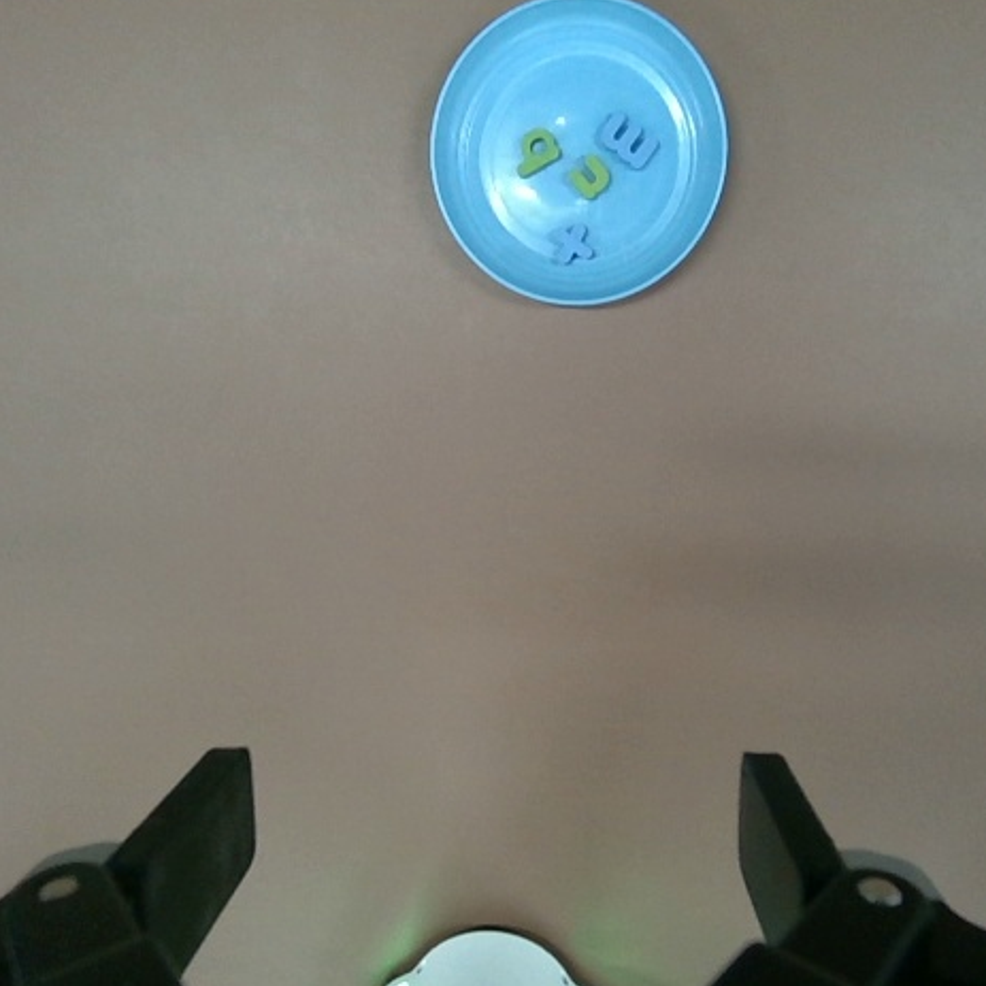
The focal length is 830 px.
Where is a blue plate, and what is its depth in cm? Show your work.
Position in the image: (520, 64)
Edges: (470, 257), (687, 40)
Span in pixels = √((687 - 470)² + (257 - 40)²) = 307 px
Physical span ≈ 20.0 cm
Distance from the camera = focal length · physical span / span in pixels = 830 · 20.0 / 307 = 54.1 cm
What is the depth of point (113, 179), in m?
0.588
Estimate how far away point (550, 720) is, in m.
0.663
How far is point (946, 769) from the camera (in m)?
0.661
